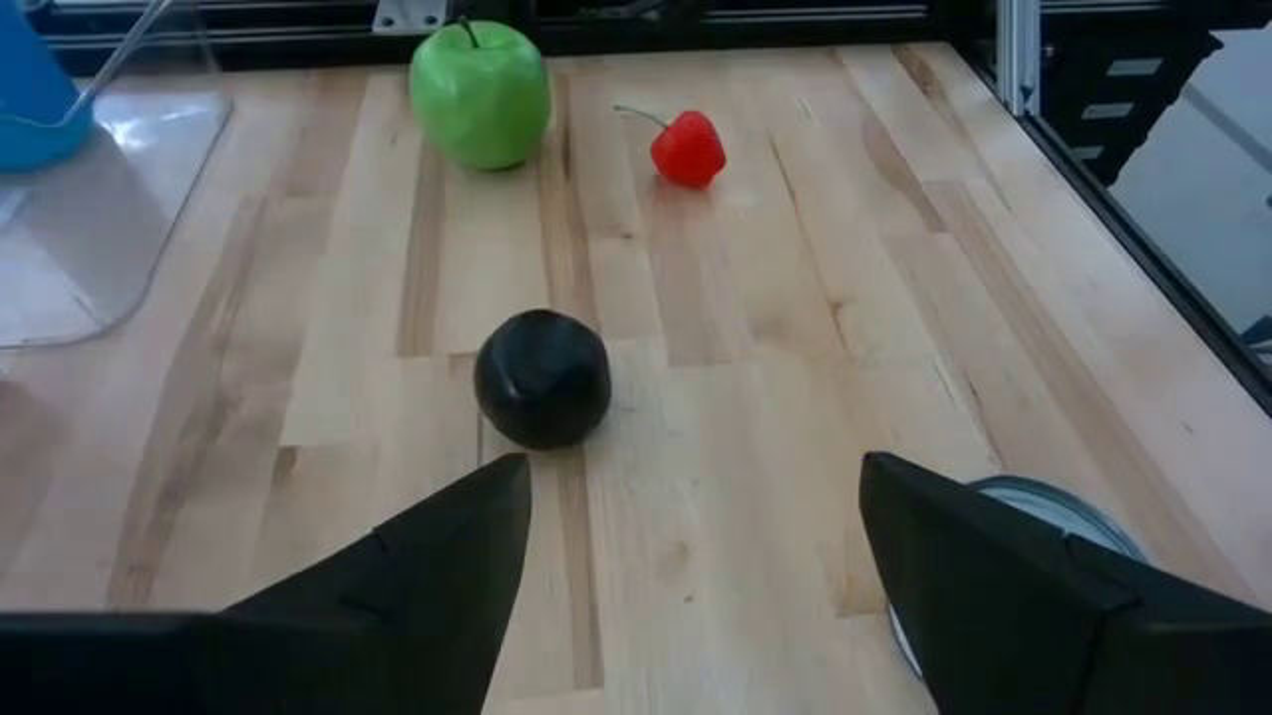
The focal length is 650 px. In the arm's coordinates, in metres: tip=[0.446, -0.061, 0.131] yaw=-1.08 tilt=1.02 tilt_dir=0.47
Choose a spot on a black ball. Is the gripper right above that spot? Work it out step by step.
Black ball: at (541, 378)
Spot straight below the gripper: (661, 678)
Gap right in the picture ≈ -0.046 m
Gap up in the picture ≈ 0.096 m
Picture right, in the arm's axes = (cos(yaw), sin(yaw)) = (cos(-1.08), sin(-1.08)) = (0.471, -0.882)
Picture up, in the arm's axes = (-sin(yaw), cos(yaw)) = (0.882, 0.471)
Move = gap right * picture right + gap up * picture up = -0.046 * (0.471, -0.882) + 0.096 * (0.882, 0.471) = (0.063, 0.086) m
New position = tip + move = (0.446, -0.061) + (0.063, 0.086) = (0.509, 0.025) m
Length of the move = sqrt(0.063^2 + 0.086^2) = 0.107 m
Lined up (within 0.02 m)? 0.107 >= 0.02, so no
